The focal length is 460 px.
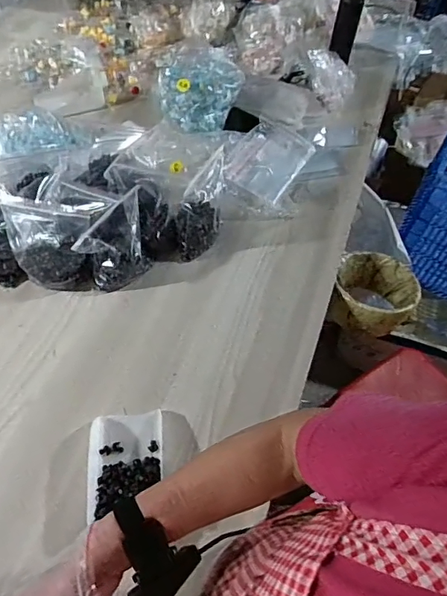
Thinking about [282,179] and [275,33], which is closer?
[282,179]

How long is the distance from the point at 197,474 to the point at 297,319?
18.19 inches

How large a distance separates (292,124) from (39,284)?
0.68 m

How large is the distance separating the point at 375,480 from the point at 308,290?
599 mm

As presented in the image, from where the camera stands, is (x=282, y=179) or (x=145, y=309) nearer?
(x=145, y=309)

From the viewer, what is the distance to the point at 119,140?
0.98 meters

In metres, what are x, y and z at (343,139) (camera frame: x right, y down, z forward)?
(0.290, -0.381, 1.116)

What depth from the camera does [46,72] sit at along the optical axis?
3.947 feet

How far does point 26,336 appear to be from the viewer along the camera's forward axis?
2.663ft

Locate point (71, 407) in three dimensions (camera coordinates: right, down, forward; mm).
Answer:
(-245, 176, 748)

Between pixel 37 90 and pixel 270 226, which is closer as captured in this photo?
pixel 270 226

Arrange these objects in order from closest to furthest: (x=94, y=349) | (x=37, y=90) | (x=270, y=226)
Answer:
(x=94, y=349) → (x=270, y=226) → (x=37, y=90)

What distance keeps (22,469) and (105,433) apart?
5.16 inches

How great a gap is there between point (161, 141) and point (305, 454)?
778 mm

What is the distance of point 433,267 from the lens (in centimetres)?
147.9

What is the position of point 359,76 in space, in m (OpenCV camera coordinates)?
(0.352, -0.575, 1.200)

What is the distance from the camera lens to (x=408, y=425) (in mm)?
286

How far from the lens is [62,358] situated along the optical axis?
78.8cm

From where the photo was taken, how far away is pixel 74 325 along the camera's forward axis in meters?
0.83

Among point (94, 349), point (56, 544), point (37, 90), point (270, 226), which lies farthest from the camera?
point (37, 90)

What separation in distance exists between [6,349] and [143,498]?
1.615ft

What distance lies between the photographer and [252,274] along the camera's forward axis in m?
0.89

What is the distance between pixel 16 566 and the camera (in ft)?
2.04
